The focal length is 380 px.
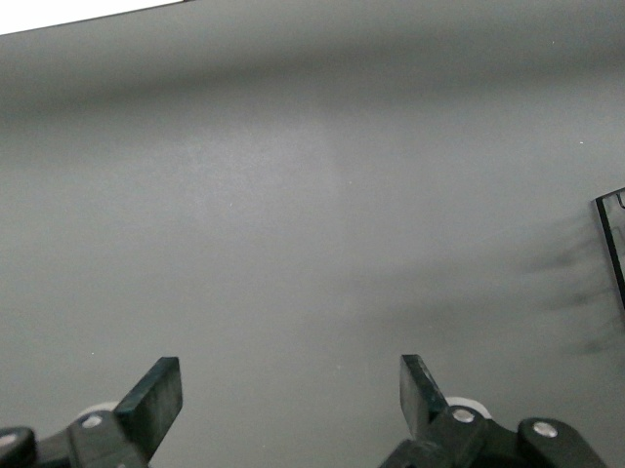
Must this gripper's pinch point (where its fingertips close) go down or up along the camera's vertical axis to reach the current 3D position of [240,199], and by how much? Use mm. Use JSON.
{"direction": "up", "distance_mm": 122}

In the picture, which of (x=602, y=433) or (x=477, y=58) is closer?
(x=477, y=58)

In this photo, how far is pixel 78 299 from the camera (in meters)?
0.609

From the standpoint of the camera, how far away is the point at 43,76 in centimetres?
57.4

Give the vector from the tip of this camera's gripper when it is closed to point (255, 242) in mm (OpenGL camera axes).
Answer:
(-83, 56, -427)

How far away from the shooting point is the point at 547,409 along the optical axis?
0.601 metres

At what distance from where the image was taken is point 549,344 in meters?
0.592

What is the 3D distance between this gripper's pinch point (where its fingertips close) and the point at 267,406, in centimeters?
50.6

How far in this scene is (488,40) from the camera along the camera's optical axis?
1.803ft

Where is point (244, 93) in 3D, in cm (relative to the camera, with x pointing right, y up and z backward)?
(-10.7, 21.9, -56.8)

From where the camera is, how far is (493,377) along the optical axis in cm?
59.9

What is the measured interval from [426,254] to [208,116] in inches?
15.55

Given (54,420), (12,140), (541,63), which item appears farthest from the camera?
(54,420)

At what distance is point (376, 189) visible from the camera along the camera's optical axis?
57.7 cm

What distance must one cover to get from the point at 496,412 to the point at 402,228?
0.336 metres

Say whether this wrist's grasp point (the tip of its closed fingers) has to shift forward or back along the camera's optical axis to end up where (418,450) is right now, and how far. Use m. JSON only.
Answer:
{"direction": "back", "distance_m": 0.079}

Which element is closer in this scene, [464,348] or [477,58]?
[477,58]

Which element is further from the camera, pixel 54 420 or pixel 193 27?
pixel 54 420

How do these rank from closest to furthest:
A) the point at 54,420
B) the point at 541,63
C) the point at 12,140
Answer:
the point at 541,63, the point at 12,140, the point at 54,420

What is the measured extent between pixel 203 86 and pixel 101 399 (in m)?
0.536

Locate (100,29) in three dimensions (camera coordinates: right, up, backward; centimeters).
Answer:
(-32.4, 31.4, -56.5)

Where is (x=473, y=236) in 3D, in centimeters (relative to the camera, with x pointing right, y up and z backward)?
(24.2, 0.3, -57.9)

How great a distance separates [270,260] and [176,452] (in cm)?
36.7

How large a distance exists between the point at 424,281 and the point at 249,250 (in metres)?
0.277

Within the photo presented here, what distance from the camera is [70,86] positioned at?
0.575 metres

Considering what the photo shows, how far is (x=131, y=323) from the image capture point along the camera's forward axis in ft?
2.003

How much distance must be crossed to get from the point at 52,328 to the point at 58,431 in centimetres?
17.8
